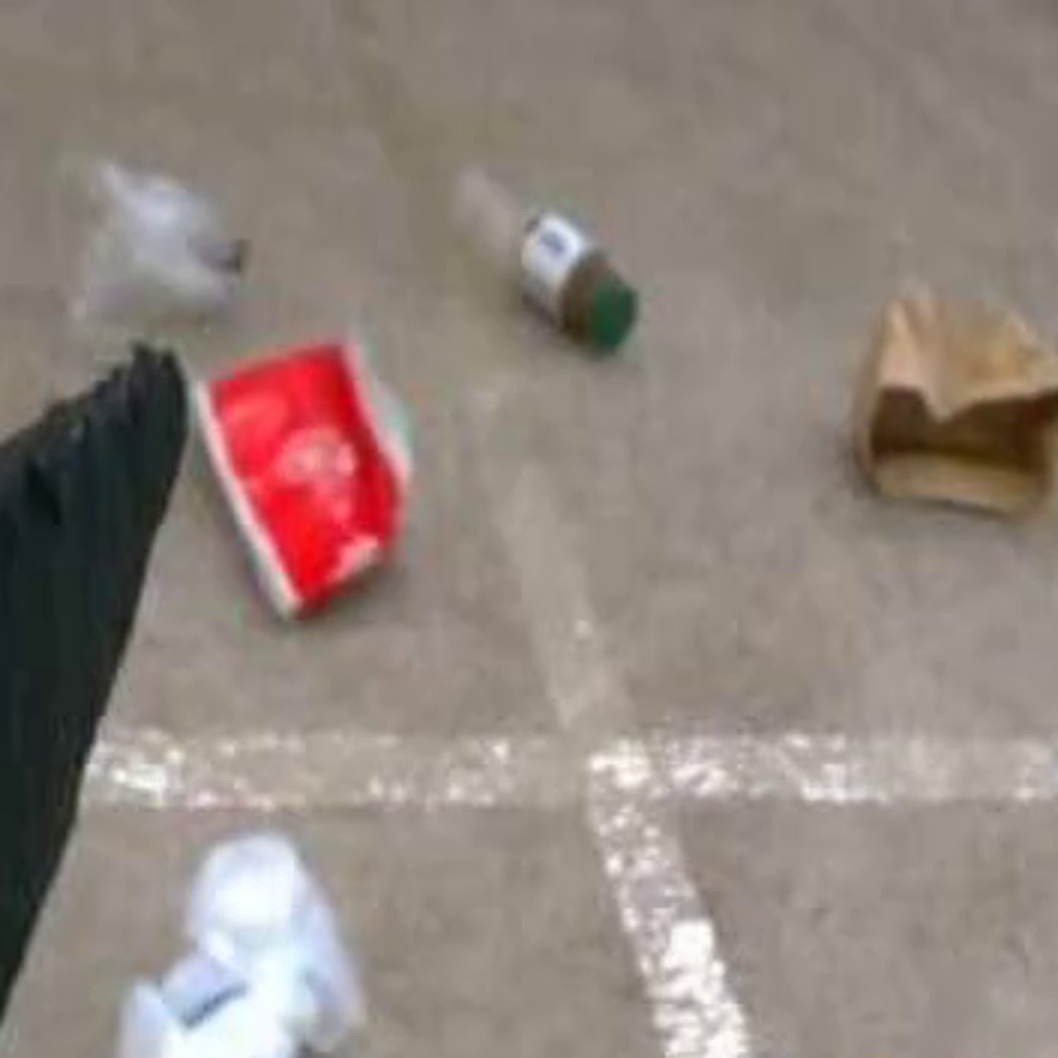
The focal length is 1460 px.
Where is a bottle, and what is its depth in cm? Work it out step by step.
Pixel: (531, 244)
Edge pixels: (463, 174), (624, 335)
Size in the image = √((624 − 463)² + (335 − 174)²) = 228 px
Physical size ≈ 18.0 cm
Depth = focal length × physical size ÷ size in the image = 1460 × 18.0 ÷ 228 = 115.3 cm
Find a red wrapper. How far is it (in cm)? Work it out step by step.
Pixel: (301, 430)
Edge pixels: (232, 507), (406, 435)
Size in the image = √((406 − 232)² + (507 − 435)²) = 188 px
Physical size ≈ 10.0 cm
Depth = focal length × physical size ÷ size in the image = 1460 × 10.0 ÷ 188 = 77.7 cm
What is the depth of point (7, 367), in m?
0.877
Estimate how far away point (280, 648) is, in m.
0.758
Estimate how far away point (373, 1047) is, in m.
0.593
